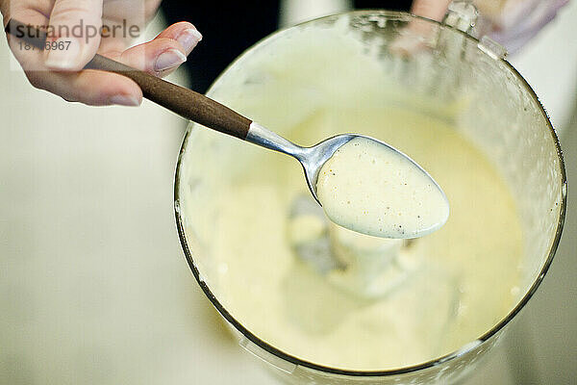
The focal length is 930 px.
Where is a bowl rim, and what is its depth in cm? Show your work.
Position in the image: (408, 368)
Opposite edges: (191, 269), (566, 180)
Apparent size = √((566 − 191)² + (269 − 180)²) = 385 px
True size ≈ 16.3 cm
Depth = focal length × true size / apparent size = 930 × 16.3 / 385 = 39.4 cm
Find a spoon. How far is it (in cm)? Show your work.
Position in the image: (216, 112)
Opposite edges: (9, 27), (443, 223)
Apparent size = √((443 − 9)² + (223 − 27)²) = 476 px
True size ≈ 21.6 cm
Depth = focal length × true size / apparent size = 930 × 21.6 / 476 = 42.2 cm
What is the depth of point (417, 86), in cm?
53.3
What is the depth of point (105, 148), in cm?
56.0
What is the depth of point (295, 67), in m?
0.516
